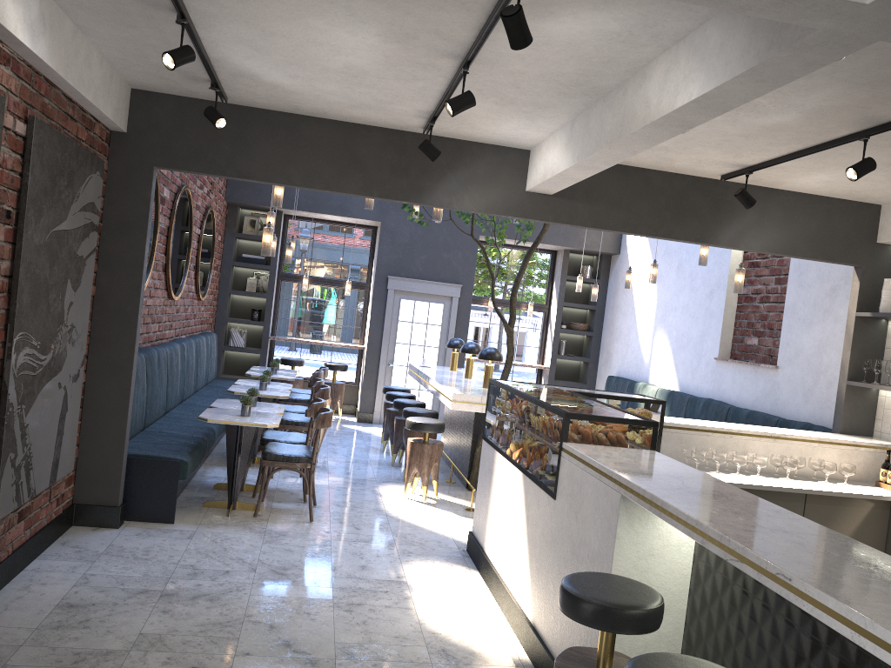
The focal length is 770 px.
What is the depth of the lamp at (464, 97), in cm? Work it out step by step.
Opposite edges: (468, 71), (447, 111)
Actual size ≈ 22.8 cm
Apparent size = √((468 − 447)² + (111 − 71)²) = 45 px
Depth = focal length × actual size / apparent size = 770 × 22.8 / 45 = 390.1 cm
